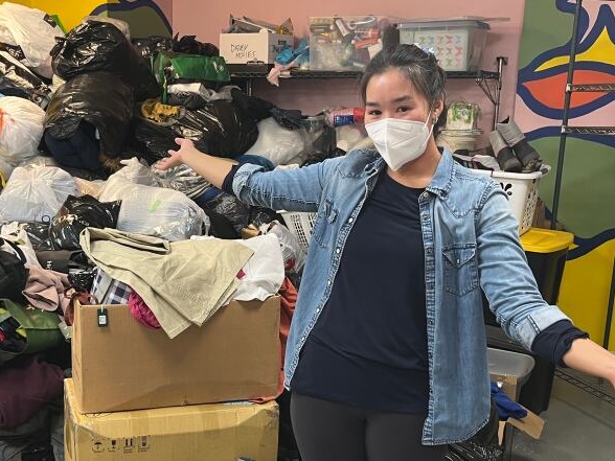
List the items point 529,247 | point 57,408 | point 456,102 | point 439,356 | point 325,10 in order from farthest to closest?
1. point 325,10
2. point 456,102
3. point 529,247
4. point 57,408
5. point 439,356

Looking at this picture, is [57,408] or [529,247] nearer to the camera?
[57,408]

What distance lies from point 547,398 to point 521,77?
5.33 ft

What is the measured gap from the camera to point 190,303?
1966 mm

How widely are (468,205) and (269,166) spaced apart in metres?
2.23

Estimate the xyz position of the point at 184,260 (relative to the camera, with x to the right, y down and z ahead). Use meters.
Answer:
(-0.38, 0.09, 2.00)

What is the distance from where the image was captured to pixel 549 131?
3371 millimetres

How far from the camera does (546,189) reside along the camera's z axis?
342cm

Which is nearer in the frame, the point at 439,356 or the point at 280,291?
the point at 439,356

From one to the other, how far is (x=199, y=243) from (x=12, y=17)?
229 centimetres

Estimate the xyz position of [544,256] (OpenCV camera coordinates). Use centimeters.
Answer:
(98, 11, 267)

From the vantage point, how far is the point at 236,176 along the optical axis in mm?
1494

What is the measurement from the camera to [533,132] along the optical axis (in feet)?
11.2

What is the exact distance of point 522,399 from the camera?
9.40ft

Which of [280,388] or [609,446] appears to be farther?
[609,446]

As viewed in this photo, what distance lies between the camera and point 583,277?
341 cm

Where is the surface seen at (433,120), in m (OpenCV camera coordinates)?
(0.26, -0.22, 1.31)

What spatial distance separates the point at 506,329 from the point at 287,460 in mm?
1374

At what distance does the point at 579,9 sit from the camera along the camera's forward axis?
3.04 metres

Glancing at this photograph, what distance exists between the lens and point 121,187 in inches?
114

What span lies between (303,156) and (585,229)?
1528mm

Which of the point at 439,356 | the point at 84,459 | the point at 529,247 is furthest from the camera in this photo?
the point at 529,247

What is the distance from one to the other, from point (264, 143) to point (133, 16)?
4.52 ft
